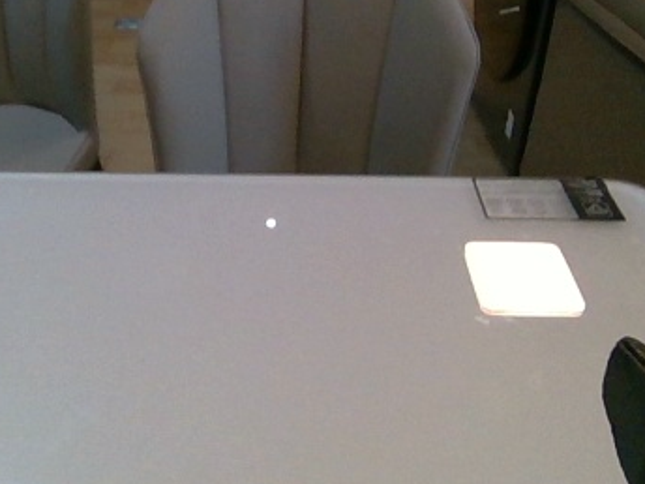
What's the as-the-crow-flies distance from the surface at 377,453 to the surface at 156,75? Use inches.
Approximately 24.9 in.
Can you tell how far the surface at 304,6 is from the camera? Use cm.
102.9 cm.
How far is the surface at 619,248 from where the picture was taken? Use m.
I'd say 0.747 m.
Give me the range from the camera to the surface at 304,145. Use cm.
Around 112.0 cm.
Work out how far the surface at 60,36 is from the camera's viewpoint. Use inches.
Around 50.5 in.
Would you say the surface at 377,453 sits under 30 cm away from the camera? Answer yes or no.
No
